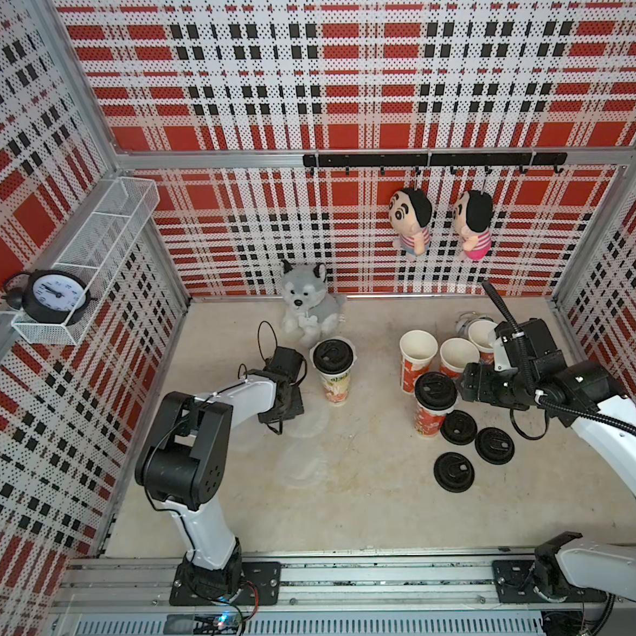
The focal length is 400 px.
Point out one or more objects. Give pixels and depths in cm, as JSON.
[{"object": "red paper cup front", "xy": [428, 422], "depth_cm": 86.8}, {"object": "grey white husky plush", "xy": [311, 309], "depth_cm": 104.4}, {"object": "black round clock", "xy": [52, 297], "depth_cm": 65.3}, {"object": "white wire basket shelf", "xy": [64, 305], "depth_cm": 65.4}]
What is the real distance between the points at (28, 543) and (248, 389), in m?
0.473
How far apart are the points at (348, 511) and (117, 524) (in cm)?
48.2
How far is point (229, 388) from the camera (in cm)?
59.9
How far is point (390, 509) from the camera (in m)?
0.853
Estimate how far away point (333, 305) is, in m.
1.149
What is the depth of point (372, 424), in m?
0.972
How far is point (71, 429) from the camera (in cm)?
79.2
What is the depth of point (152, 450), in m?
0.502
